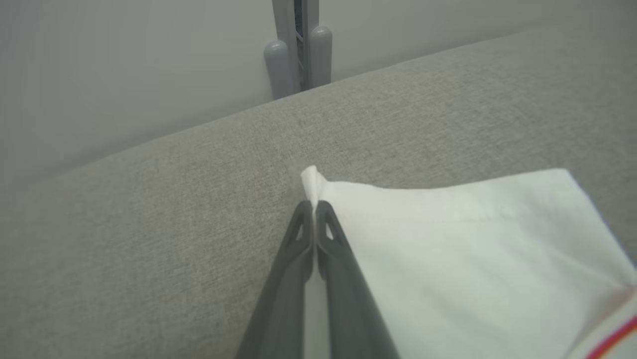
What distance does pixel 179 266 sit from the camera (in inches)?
4.13

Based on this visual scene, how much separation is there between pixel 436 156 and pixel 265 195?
3.69 inches

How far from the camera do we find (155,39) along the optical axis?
274 mm

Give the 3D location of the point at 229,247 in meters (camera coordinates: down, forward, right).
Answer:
(0.026, 0.109, -0.040)

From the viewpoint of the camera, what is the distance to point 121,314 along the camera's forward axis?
0.312ft

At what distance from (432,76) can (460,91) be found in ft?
0.078

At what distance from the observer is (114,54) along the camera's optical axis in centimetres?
27.3

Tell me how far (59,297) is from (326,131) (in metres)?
0.149

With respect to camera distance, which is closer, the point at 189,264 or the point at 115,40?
the point at 189,264

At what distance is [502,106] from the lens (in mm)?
154

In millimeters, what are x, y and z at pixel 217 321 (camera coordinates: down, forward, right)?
(52, 94, -40)

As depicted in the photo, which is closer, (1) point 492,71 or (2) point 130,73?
(1) point 492,71

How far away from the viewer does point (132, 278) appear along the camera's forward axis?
10.2cm

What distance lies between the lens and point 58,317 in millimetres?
94

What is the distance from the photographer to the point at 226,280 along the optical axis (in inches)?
4.01

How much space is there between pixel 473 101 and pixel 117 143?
471 mm

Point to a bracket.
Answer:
(298, 50)

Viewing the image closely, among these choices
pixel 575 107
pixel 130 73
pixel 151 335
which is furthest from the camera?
pixel 130 73
